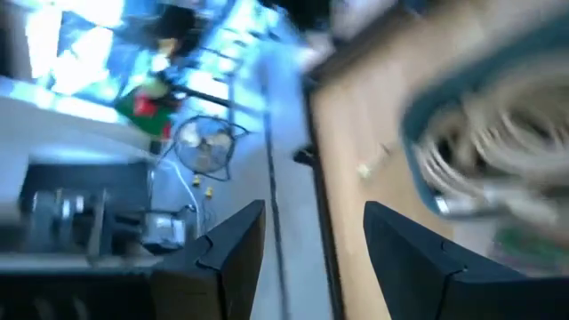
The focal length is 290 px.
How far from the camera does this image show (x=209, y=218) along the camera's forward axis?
2999 millimetres

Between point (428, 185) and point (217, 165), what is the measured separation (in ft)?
8.446

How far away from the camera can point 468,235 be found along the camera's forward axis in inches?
16.38

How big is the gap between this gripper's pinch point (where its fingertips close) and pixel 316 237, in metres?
1.755

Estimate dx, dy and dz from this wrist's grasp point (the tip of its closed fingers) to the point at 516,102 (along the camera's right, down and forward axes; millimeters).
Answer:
(259, -90, 226)

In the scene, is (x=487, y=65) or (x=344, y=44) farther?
(x=344, y=44)

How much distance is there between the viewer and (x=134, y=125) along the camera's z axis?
3.911 metres

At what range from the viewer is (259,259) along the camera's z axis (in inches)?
3.65

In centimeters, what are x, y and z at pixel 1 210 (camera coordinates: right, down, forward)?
(-301.3, 49.9, 300.6)

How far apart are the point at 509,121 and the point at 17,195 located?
440.7cm

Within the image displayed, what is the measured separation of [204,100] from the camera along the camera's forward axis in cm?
312.2

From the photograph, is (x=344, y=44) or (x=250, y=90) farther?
(x=250, y=90)

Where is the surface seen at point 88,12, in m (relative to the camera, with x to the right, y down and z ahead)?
(-2.103, -1.587, 3.009)

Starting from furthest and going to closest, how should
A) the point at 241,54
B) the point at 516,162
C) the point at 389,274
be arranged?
the point at 241,54
the point at 516,162
the point at 389,274

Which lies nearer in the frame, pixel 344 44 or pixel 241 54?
pixel 344 44

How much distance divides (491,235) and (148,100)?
2541mm

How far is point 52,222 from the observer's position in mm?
3118

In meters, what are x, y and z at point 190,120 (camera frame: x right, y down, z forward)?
(-0.896, -0.394, 2.667)

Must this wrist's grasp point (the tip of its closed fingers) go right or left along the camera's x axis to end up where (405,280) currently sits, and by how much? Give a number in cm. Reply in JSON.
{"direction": "right", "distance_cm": 2.1}

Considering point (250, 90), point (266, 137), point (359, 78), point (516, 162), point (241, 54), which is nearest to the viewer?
point (516, 162)

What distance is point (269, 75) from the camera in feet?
8.557

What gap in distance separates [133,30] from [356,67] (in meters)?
3.066

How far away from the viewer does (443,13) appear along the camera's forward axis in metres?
0.510

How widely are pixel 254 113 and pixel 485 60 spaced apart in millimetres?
2444

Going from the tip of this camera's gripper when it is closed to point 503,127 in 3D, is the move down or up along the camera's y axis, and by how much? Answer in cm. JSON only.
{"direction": "up", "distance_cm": 6.1}

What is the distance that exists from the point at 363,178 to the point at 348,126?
0.417 ft

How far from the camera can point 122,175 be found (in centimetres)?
412.9
